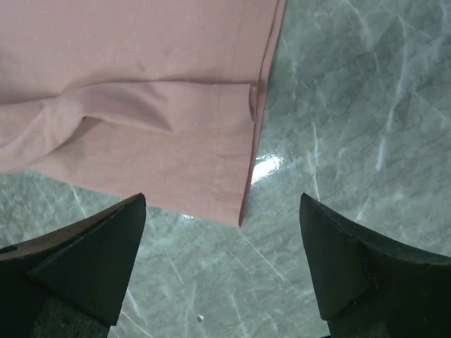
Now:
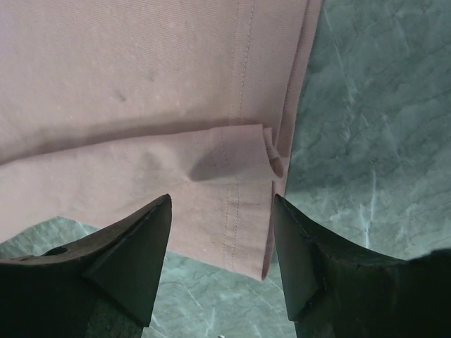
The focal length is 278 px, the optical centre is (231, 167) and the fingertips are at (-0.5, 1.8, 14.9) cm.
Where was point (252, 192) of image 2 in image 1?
[237, 145]
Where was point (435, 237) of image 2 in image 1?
[360, 175]
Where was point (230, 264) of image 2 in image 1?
[214, 209]
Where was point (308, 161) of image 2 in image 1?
[269, 118]
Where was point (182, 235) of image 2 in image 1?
[175, 187]
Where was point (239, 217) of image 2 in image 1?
[225, 167]
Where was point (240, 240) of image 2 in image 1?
[224, 187]
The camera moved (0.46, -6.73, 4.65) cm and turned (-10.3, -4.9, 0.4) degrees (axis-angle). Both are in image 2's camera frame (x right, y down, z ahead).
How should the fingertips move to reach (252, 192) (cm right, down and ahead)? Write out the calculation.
Match in image 1: (237, 145)
Lens distortion: small
With the camera's turn undone = (237, 145) rotated by (10.3, 4.9, -0.4) degrees = (261, 93)
Parallax in y = 93 - 192 = -99 px
Pixels from centre = 93 - 167 = -74 px
Depth = (focal length * move down - pixels from centre * move ahead) / parallax = (278 * (-6.73) - (-74) * 4.65) / (-99) = (-1870.94 - (-344.1)) / (-99) = -1526.84 / (-99) = 15.4 cm
Right of the camera = (x - centre x) * depth / focal length = (252 - 231) * 15.4 / 278 = 1.2 cm
Down from the camera = (y - centre y) * depth / focal length = (192 - 167) * 15.4 / 278 = 1.4 cm
Offset = (right, down, depth) - fingertips = (1.2, 1.4, 15.4) - (-0.5, 1.8, 14.9) = (1.7, -0.4, 0.5) cm
Is that point where the fingertips would close? maybe
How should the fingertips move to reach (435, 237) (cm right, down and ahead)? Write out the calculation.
Match in image 1: (360, 175)
Lens distortion: small
With the camera's turn undone = (360, 175) rotated by (10.3, 4.9, -0.4) degrees = (392, 123)
Parallax in y = 123 - 237 = -114 px
Pixels from centre = 123 - 167 = -44 px
Depth = (focal length * move down - pixels from centre * move ahead) / parallax = (278 * (-6.73) - (-44) * 4.65) / (-114) = (-1870.94 - (-204.6)) / (-114) = -1666.34 / (-114) = 14.6 cm
Right of the camera: about 10.9 cm
Down from the camera: about 3.7 cm
Offset = (right, down, depth) - fingertips = (10.9, 3.7, 14.6) - (-0.5, 1.8, 14.9) = (11.4, 1.9, -0.3) cm
Is that point where the fingertips would close? no
